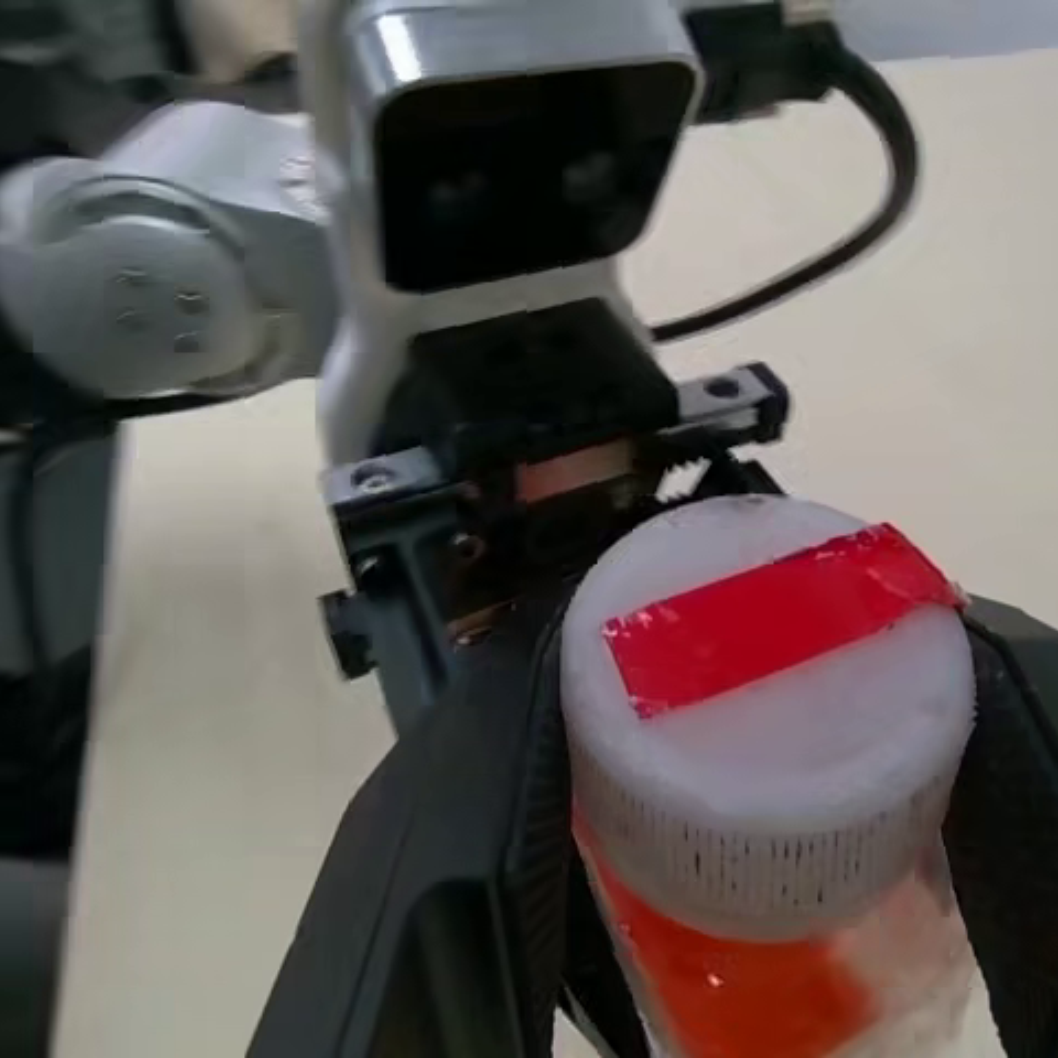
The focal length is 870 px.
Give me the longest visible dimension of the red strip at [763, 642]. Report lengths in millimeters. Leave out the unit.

31

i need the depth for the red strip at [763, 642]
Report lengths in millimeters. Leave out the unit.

77

